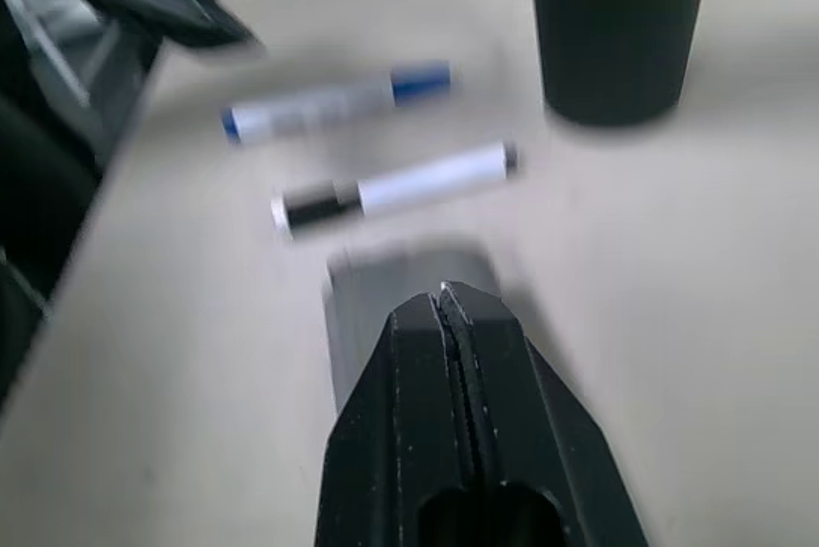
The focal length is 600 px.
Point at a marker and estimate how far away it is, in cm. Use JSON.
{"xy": [256, 121], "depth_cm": 33.7}
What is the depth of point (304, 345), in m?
0.222
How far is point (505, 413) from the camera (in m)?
0.063
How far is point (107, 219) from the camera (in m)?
0.319
